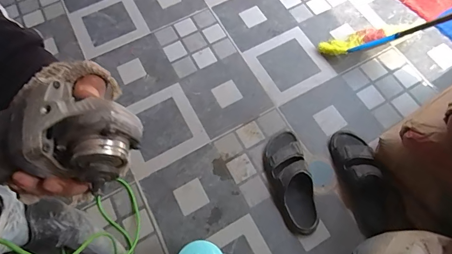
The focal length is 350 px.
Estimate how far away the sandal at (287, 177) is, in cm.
103.0
